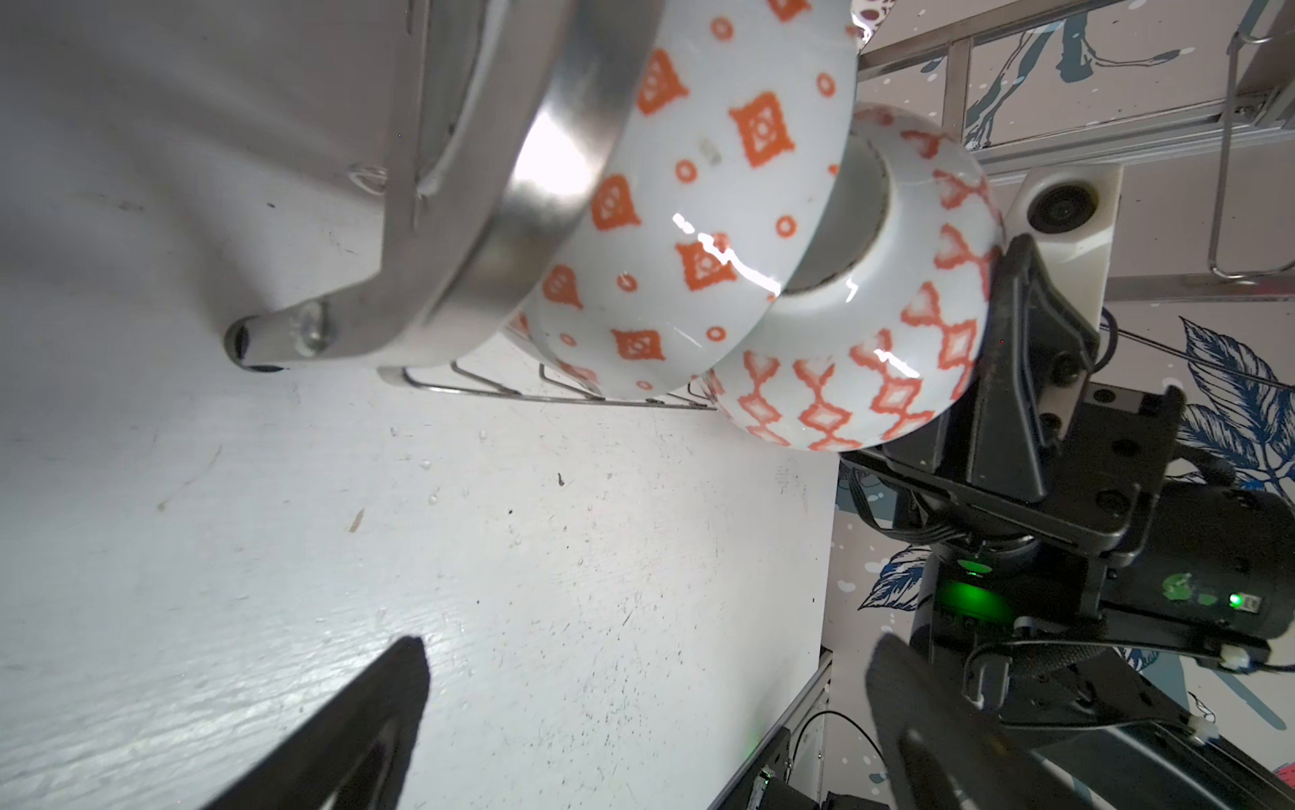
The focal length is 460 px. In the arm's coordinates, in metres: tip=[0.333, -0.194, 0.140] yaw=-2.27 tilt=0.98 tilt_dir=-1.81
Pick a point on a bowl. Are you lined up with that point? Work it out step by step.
Bowl: pixel (856, 361)
Where the gripper would land if lowered straight down: (365, 524)
Gap right in the picture: about 0.064 m
Gap up in the picture: about 0.058 m
Picture right, in the arm's axes = (cos(yaw), sin(yaw)) = (cos(-2.27), sin(-2.27)) = (-0.644, -0.765)
Picture up, in the arm's axes = (-sin(yaw), cos(yaw)) = (0.765, -0.644)
Move = gap right * picture right + gap up * picture up = 0.064 * (-0.644, -0.765) + 0.058 * (0.765, -0.644) = (0.003, -0.086) m
New position = tip + move = (0.333, -0.194) + (0.003, -0.086) = (0.336, -0.280) m
Length of the move = sqrt(0.003^2 + (-0.086)^2) = 0.086 m
Lined up (within 0.02 m)? 0.086 >= 0.02, so no
